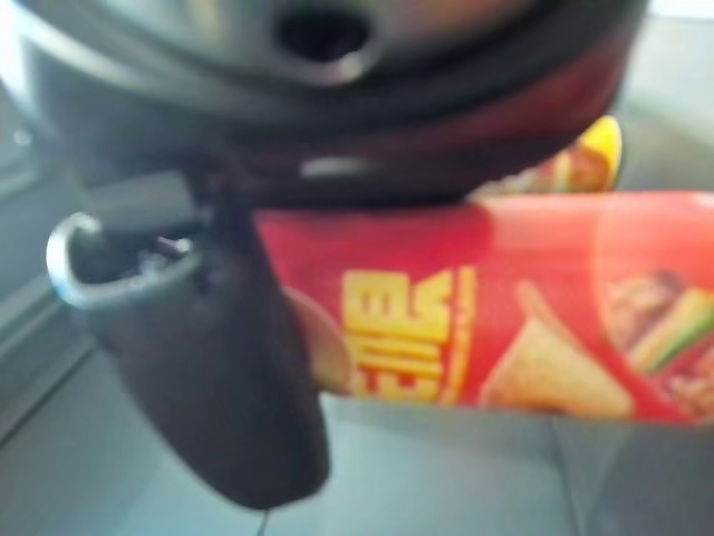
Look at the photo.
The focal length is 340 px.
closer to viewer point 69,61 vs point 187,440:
point 69,61
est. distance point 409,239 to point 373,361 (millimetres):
26
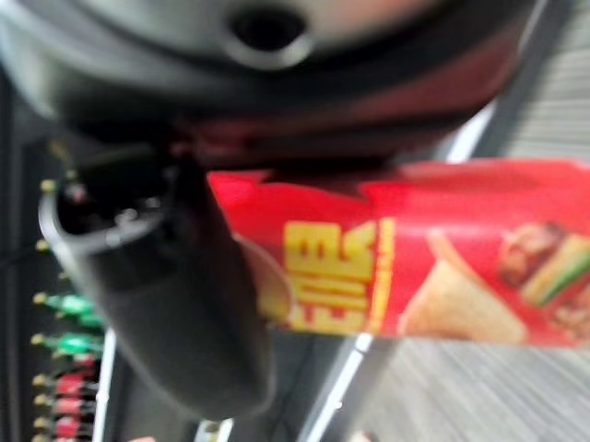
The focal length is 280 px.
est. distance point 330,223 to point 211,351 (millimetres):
42
